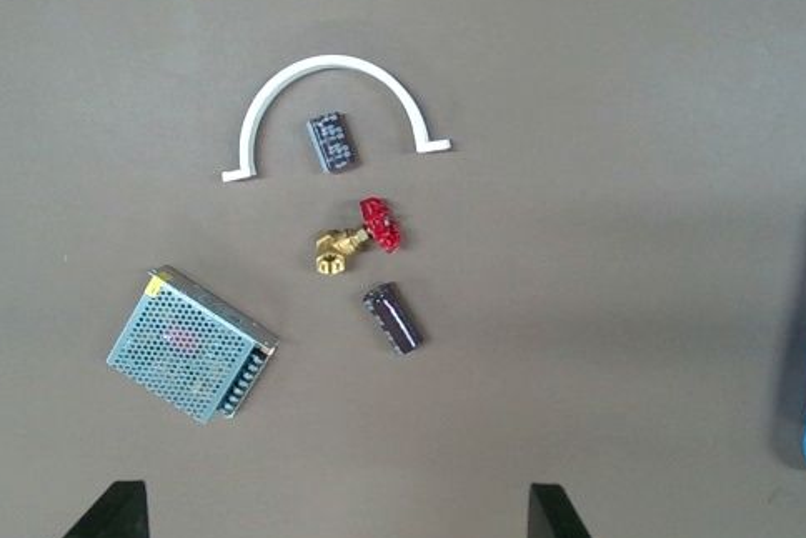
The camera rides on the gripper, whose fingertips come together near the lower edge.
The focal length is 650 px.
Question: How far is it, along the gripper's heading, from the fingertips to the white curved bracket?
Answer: about 39.6 cm

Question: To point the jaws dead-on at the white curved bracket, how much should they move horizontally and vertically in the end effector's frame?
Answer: left: 3.1 cm, then up: 20.8 cm

